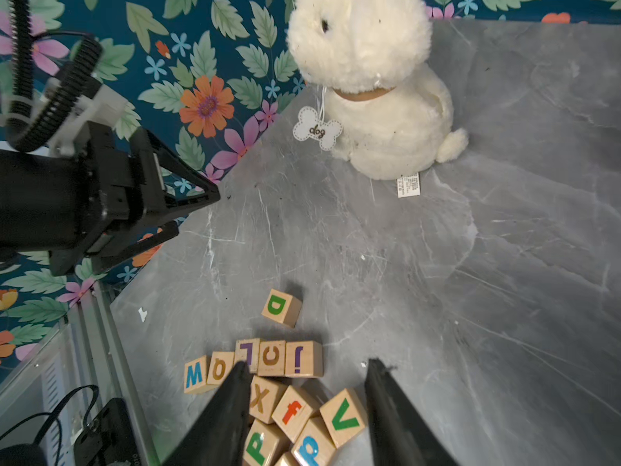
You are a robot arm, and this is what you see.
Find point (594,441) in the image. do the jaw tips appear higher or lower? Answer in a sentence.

In the image, the jaw tips appear higher than point (594,441).

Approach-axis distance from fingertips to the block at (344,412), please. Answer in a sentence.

Measured along the approach axis, the fingertips are short of the block at (344,412) by 2.7 in.

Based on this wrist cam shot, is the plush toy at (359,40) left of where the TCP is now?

No

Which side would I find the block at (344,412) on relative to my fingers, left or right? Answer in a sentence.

Relative to the end effector, the block at (344,412) falls on the right.

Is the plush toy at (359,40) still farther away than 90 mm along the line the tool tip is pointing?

Yes

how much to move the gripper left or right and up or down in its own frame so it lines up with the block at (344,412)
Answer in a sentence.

The sideways and vertical offset from the gripper's axis to the block at (344,412) is 1.4 in to the right and 5.4 in down.

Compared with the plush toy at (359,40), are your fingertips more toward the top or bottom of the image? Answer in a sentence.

The fingertips are closer to the bottom edge than the plush toy at (359,40).

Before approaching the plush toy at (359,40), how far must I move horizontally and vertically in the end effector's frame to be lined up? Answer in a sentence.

The alignment correction needed for the plush toy at (359,40) in the end effector's frame is 1.5 in to the right and 4.4 in up.

